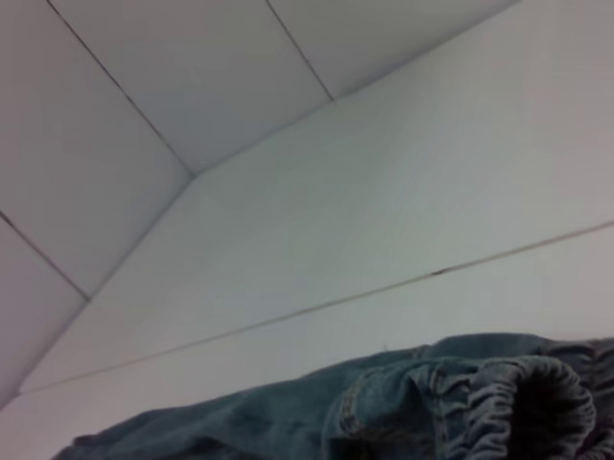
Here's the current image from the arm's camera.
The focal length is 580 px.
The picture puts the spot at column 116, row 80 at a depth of 111.8 cm.
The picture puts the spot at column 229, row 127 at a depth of 111.2 cm.
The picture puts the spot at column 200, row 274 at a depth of 77.1 cm.
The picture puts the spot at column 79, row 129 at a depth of 104.0 cm.
